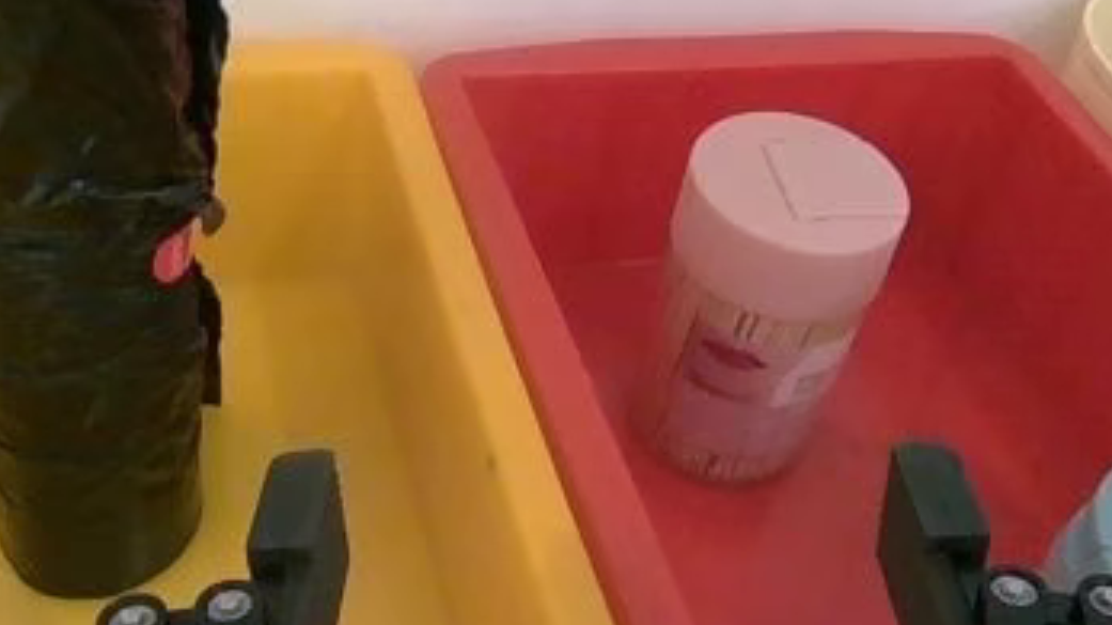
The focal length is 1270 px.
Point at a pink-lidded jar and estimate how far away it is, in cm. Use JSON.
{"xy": [789, 216], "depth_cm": 28.3}
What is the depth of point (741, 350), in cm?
29.8
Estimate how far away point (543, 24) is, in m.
0.33
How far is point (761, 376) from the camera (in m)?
0.30
